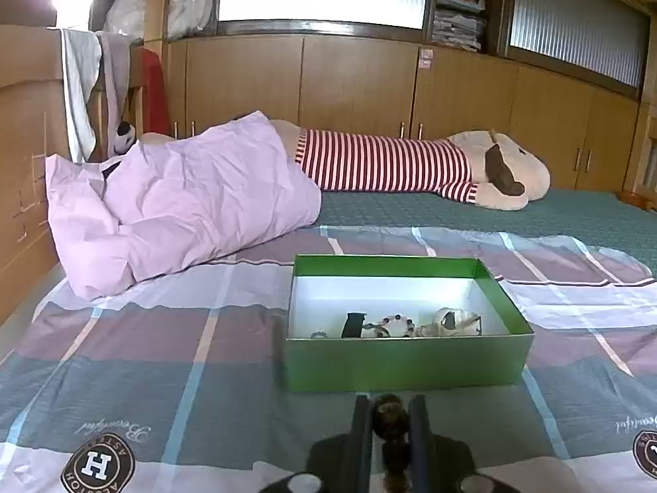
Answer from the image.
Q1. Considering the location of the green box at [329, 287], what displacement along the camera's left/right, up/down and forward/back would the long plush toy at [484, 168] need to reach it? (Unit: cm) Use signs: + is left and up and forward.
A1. 37.1, -37.3, -54.7

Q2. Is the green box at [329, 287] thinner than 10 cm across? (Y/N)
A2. N

